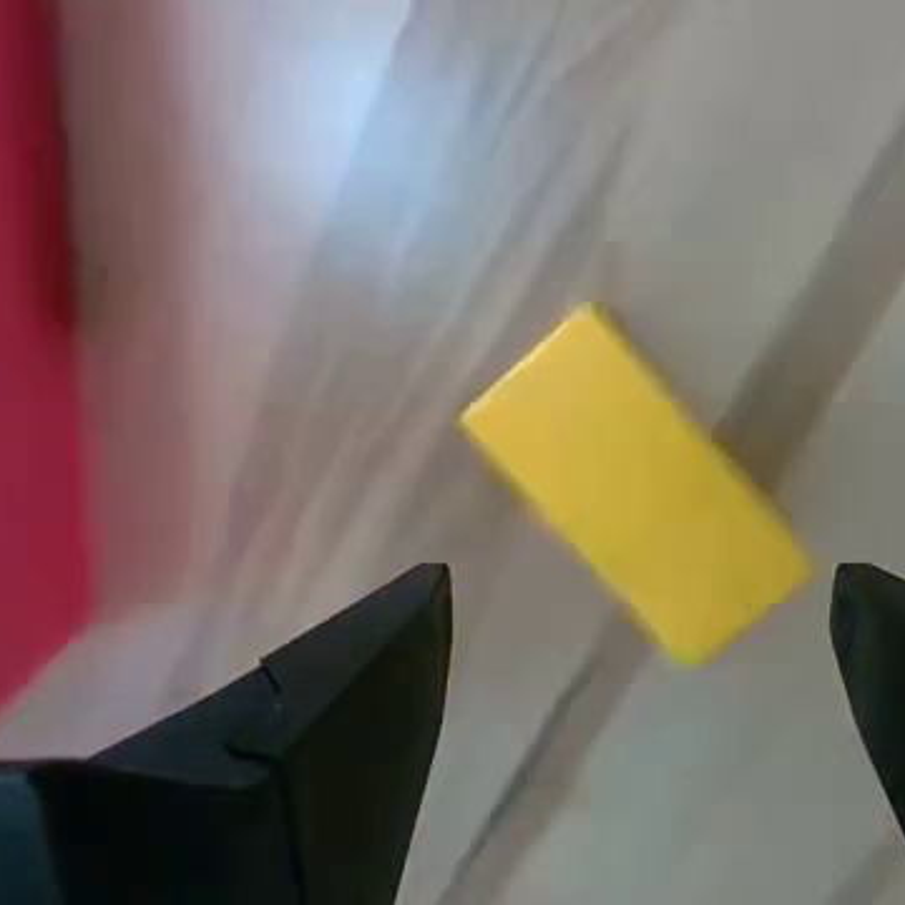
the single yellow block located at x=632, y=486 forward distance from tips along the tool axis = 2.8 centimetres
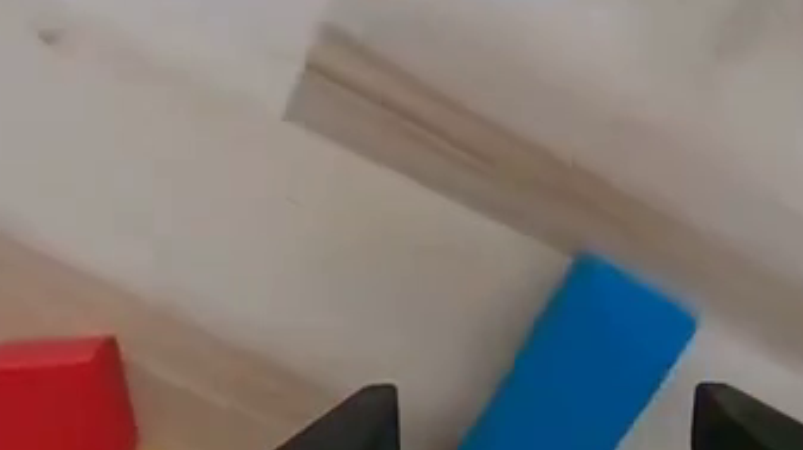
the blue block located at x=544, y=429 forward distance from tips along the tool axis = 5.9 centimetres
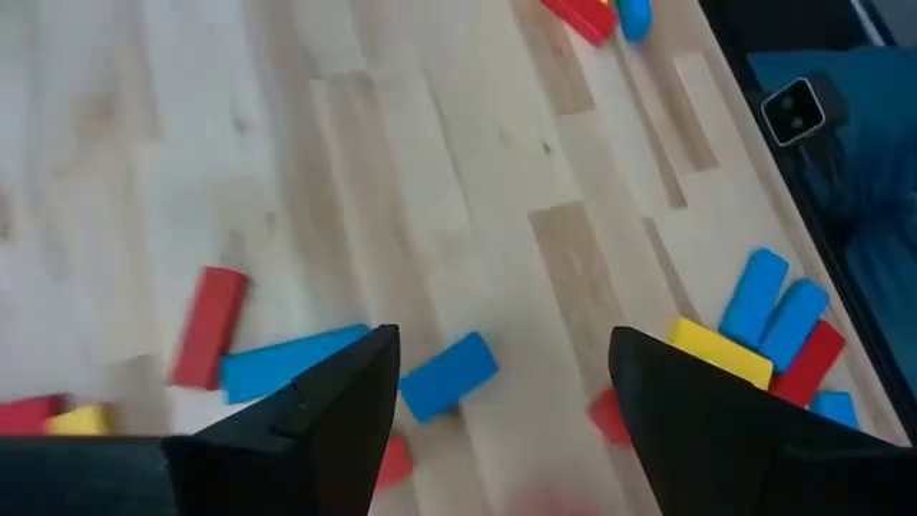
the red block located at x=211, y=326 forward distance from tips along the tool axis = 15.9 centimetres
